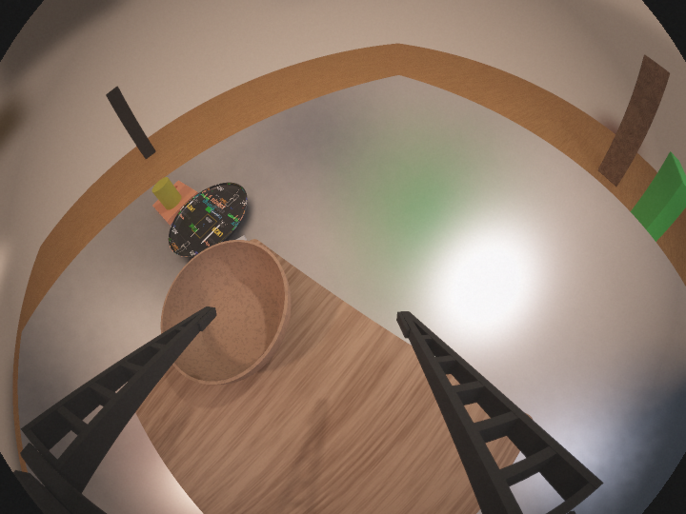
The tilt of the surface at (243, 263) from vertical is 33 degrees.
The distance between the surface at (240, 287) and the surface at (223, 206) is 14.9 cm.
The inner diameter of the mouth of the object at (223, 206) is 13.3 cm.
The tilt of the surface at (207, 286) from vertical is 39 degrees.
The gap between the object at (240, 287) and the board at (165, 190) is 17.1 cm.
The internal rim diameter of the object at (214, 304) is 13.0 cm.
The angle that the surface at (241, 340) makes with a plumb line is 90 degrees.
